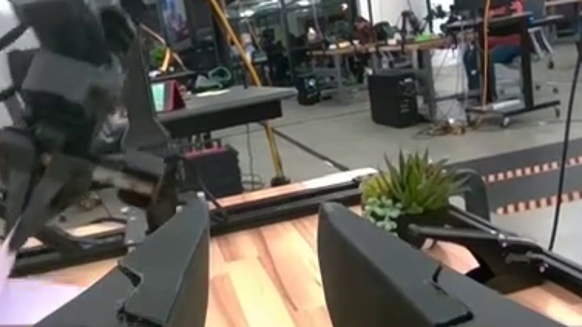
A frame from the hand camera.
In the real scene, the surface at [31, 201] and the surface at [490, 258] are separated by 0.430 metres, point to point.
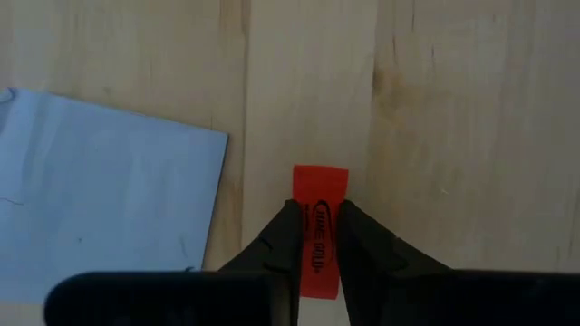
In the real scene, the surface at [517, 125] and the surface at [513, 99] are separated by 0.010 metres, point to point.
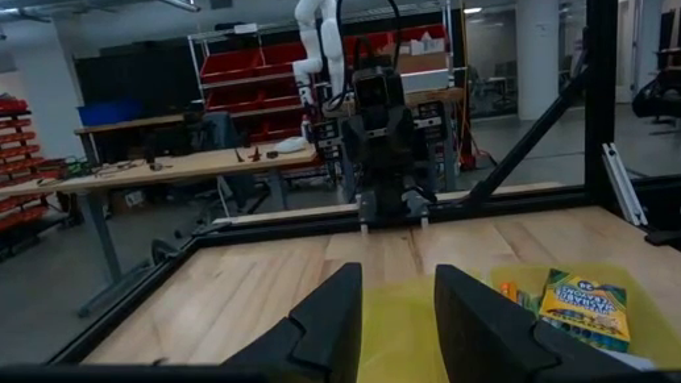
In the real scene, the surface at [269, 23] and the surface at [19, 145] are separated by 2.968 metres, point to point.
